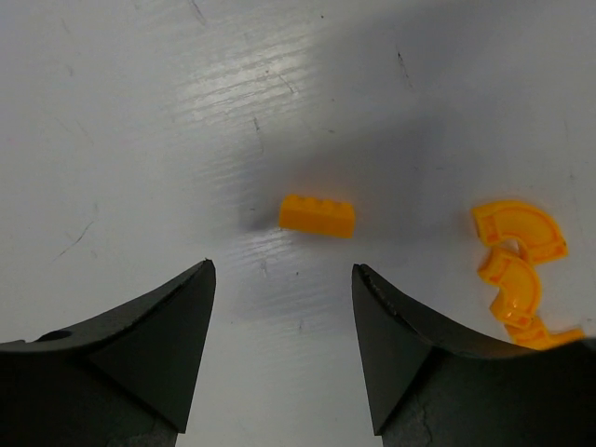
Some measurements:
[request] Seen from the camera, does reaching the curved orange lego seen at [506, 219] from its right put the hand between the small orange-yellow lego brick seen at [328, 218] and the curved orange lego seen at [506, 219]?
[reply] no
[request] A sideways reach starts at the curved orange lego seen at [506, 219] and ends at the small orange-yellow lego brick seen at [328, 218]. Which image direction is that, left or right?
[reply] left
